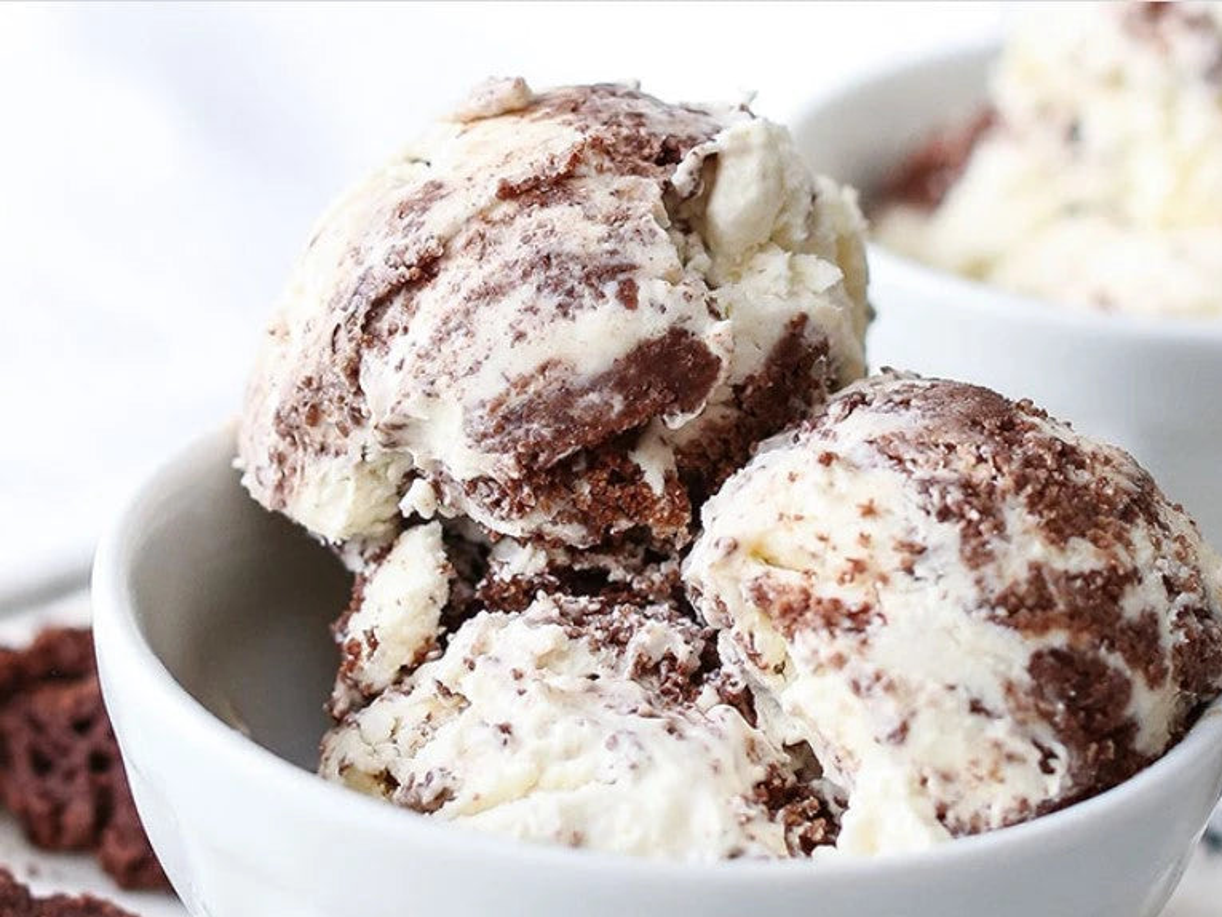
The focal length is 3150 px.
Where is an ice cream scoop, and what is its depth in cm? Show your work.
Position in the image: (556, 320)
Opposite edges: (240, 440), (858, 214)
Apparent size = sqrt((858 - 240)^2 + (440 - 214)^2) = 658 px
True size: about 6.4 cm
Depth = focal length * true size / apparent size = 3150 * 6.4 / 658 = 30.6 cm
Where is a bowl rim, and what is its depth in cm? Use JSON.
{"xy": [547, 857], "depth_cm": 26.9}
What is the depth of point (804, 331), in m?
0.31
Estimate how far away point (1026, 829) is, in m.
0.28
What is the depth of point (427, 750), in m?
0.30
